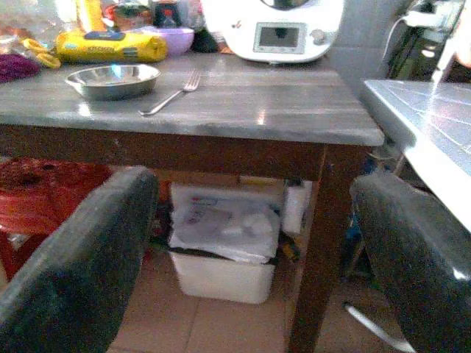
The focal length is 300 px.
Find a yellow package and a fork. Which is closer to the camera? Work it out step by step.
Yellow package: at (93, 47), depth ≈ 71.4 cm
Fork: at (190, 86), depth ≈ 55.7 cm
Comparison: 55.7 < 71.4
Closer to the camera: fork
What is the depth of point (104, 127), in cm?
42.3
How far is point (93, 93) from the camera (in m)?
0.470
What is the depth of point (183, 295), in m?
1.012
